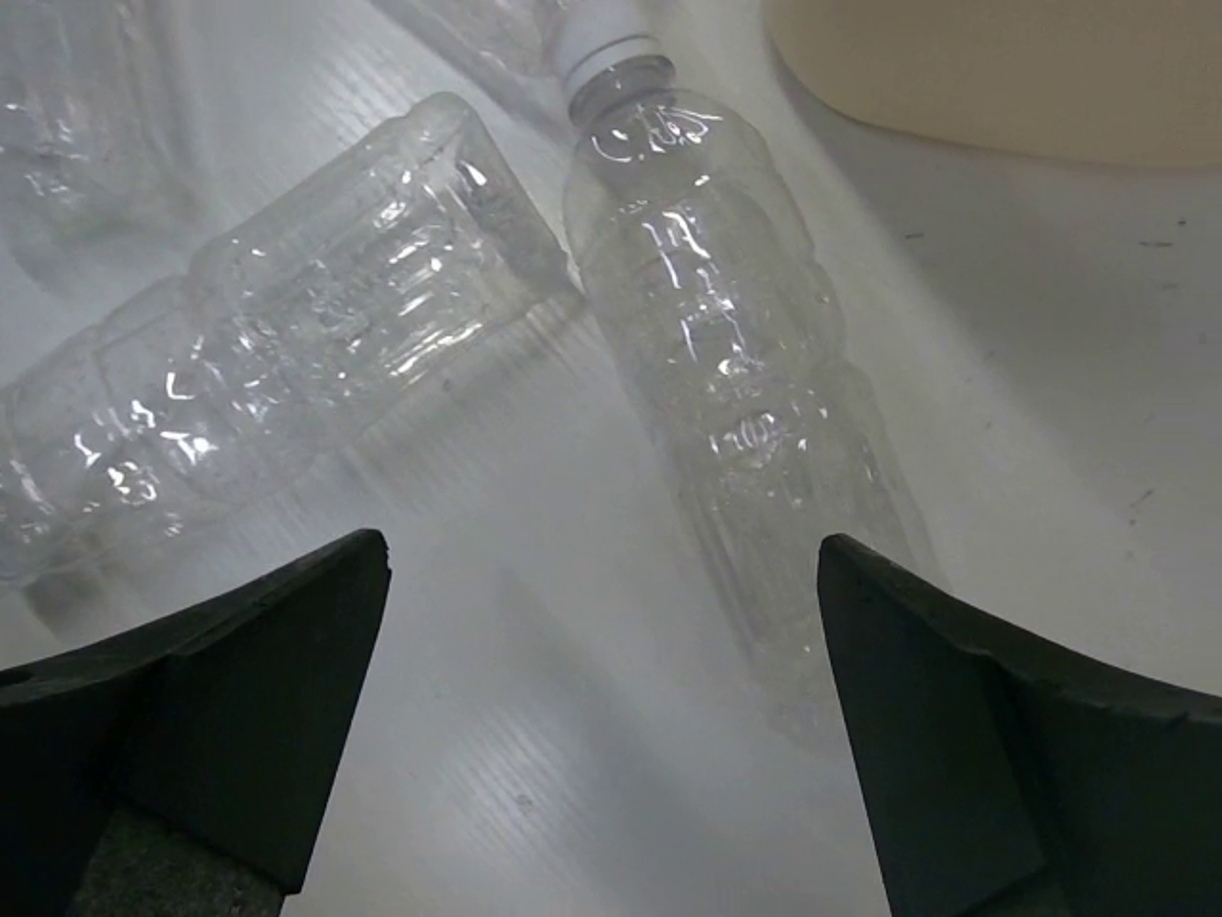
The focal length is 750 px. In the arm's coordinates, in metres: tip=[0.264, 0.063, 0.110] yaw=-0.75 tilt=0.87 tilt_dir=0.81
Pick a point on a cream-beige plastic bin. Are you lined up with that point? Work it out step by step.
Cream-beige plastic bin: at (1100, 81)
Going straight down, the gripper lands at: (607, 511)
Error right in the image: about 0.157 m
Error up in the image: about 0.138 m
Image right, in the arm's axes = (cos(yaw), sin(yaw)) = (cos(-0.75), sin(-0.75)) = (0.732, -0.682)
Image up, in the arm's axes = (-sin(yaw), cos(yaw)) = (0.682, 0.732)
Move = error right * image right + error up * image up = 0.157 * (0.732, -0.682) + 0.138 * (0.682, 0.732) = (0.209, -0.006) m
Goal = tip + move = (0.264, 0.063) + (0.209, -0.006) = (0.473, 0.057) m
Distance to move = sqrt(0.209^2 + (-0.006)^2) = 0.209 m
Lined up (within 0.02 m)? 0.209 >= 0.02, so no
